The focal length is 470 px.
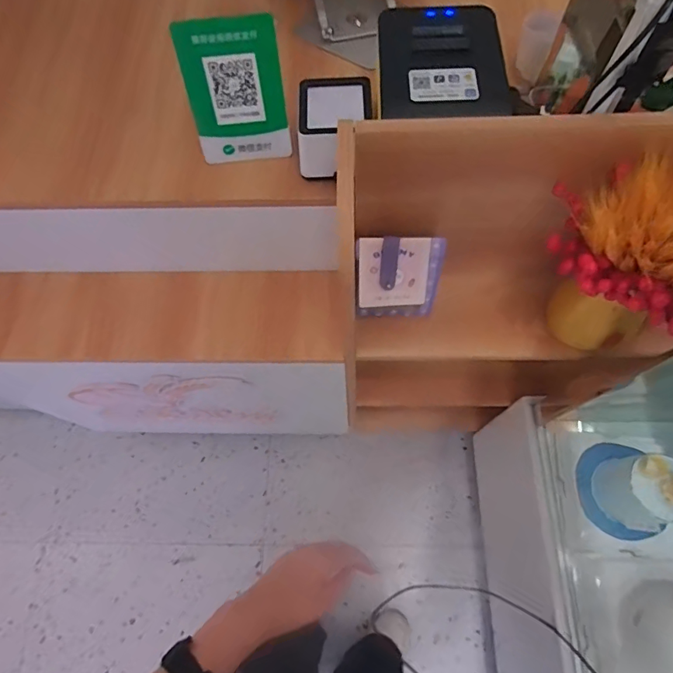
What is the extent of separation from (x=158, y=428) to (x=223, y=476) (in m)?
0.245

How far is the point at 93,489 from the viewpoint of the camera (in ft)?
4.347

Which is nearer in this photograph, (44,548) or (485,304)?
(485,304)

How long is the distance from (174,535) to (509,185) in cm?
120.7

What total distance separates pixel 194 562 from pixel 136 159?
104.8cm

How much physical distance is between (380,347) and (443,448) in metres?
0.694

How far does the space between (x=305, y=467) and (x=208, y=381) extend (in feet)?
2.030

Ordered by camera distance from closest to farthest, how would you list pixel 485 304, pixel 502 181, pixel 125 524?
pixel 502 181, pixel 485 304, pixel 125 524

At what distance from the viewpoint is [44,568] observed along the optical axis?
126.5 cm

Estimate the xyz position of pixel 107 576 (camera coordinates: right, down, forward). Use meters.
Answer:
(-0.610, 0.640, 1.248)

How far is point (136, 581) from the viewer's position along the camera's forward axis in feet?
4.048

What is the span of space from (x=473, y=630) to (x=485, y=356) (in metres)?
0.834

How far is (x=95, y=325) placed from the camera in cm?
74.3

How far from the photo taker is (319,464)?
4.341ft

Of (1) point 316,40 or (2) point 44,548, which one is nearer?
(1) point 316,40

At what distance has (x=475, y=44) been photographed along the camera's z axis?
20.36 inches

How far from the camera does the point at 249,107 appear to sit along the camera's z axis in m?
0.570

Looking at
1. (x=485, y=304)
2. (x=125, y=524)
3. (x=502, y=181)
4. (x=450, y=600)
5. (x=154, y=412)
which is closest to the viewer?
(x=502, y=181)

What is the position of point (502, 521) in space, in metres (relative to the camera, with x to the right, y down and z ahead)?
(0.415, 0.464, 1.176)

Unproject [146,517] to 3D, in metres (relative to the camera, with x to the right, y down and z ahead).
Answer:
(-0.527, 0.501, 1.294)

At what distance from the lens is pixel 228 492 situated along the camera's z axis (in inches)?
51.82

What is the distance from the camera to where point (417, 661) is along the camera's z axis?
113.6 cm

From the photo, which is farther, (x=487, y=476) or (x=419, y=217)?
(x=487, y=476)
